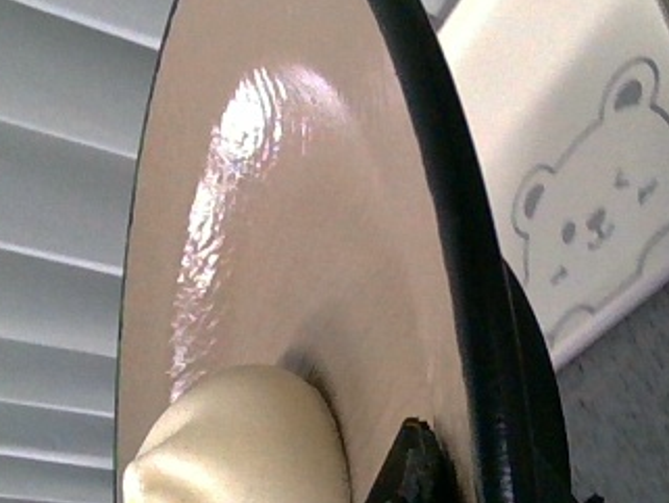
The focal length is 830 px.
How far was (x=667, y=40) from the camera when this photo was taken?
31.1 centimetres

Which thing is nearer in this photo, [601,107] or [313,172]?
[313,172]

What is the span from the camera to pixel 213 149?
0.21 m

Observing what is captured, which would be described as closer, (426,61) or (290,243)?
(426,61)

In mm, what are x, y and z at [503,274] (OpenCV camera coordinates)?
(16, 2, 77)

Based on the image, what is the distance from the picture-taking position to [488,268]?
7.6cm

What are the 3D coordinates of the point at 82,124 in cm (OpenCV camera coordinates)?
(-18.5, -9.4, 62.0)

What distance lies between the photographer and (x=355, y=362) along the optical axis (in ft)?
0.49

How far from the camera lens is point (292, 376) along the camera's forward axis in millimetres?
170

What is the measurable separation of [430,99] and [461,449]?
3.5 centimetres

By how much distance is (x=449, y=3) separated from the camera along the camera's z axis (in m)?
0.55

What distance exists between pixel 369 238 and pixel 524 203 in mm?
258

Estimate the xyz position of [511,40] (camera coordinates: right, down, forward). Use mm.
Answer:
(95, -112, 438)

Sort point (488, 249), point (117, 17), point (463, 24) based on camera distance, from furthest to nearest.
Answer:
point (117, 17), point (463, 24), point (488, 249)

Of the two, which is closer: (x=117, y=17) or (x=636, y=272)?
(x=636, y=272)

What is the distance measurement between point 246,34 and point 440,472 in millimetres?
121

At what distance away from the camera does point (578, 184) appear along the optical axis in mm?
347

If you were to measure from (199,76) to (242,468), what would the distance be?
104 millimetres

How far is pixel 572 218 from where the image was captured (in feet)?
1.13

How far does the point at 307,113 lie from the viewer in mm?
163

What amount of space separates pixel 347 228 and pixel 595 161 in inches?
8.63

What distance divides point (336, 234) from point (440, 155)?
0.253ft

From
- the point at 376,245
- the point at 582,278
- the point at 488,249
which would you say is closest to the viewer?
the point at 488,249
